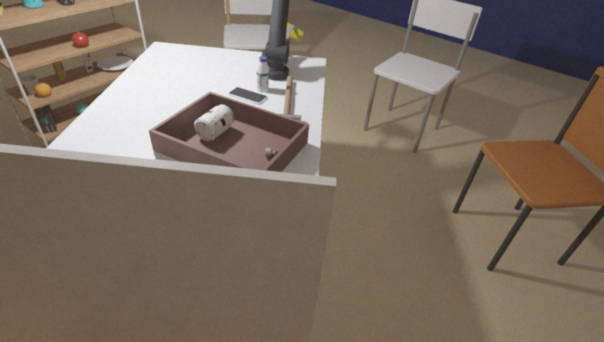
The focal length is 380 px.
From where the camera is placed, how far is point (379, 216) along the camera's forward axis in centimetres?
203.9

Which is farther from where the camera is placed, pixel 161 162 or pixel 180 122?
pixel 180 122

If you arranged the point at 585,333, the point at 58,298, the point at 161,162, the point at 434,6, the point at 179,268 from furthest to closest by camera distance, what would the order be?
the point at 434,6 → the point at 585,333 → the point at 58,298 → the point at 179,268 → the point at 161,162

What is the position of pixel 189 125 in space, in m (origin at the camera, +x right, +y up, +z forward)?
(-0.388, 0.156, 1.303)

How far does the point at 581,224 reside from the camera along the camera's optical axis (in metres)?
2.096

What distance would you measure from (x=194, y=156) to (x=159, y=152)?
14.4 centimetres

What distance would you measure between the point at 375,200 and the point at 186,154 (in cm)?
127.8

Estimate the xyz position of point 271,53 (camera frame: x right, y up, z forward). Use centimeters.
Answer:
(-12.5, 48.3, 156.1)

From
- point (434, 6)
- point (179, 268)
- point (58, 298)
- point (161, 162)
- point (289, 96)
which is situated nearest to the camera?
point (161, 162)

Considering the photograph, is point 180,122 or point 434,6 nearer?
point 180,122

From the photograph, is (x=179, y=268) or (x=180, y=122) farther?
(x=180, y=122)

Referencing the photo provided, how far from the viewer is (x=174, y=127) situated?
4.060ft

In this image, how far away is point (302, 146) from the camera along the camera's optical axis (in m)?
1.248

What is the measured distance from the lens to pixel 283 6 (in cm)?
149.6

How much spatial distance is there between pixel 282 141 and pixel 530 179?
3.655 ft

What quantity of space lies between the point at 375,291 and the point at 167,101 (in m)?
1.181

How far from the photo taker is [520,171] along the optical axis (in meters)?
1.667

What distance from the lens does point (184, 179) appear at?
23.60 inches

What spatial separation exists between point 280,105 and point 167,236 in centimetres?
87.1

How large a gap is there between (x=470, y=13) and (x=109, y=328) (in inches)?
94.33

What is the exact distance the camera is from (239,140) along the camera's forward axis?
1.263 metres

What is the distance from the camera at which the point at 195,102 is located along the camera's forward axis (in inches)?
50.86

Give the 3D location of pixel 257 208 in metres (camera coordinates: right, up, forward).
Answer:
(-0.074, -0.062, 0.629)
